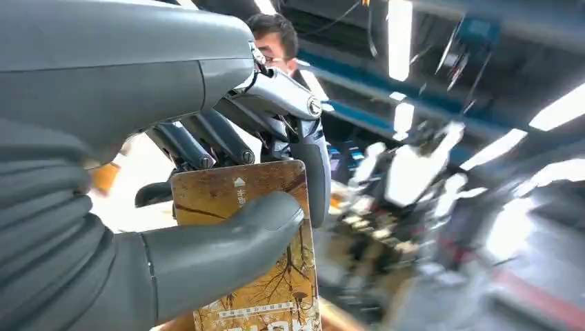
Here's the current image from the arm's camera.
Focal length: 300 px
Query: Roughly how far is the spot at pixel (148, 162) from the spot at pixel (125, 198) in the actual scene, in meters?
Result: 0.082 m
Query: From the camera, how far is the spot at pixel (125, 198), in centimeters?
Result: 57.8 cm
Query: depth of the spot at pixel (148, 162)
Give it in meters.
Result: 0.601 m
